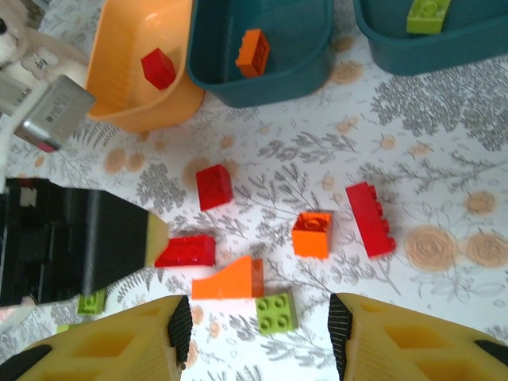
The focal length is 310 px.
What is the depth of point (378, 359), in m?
0.060
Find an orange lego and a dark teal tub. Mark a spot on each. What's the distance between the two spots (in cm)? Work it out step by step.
Orange lego: pixel (255, 51), depth ≈ 35.7 cm
Dark teal tub: pixel (297, 27), depth ≈ 38.4 cm
Gap across the image ≈ 6.7 cm
Depth gap = 38.4 - 35.7 = 2.7 cm
Total distance = sqrt(gap across the image^2 + depth gap^2) = sqrt(6.7^2 + 2.7^2) = 7.2 cm
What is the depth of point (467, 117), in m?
0.280
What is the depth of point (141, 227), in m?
0.190
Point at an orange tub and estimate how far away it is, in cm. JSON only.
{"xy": [135, 28], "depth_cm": 49.4}
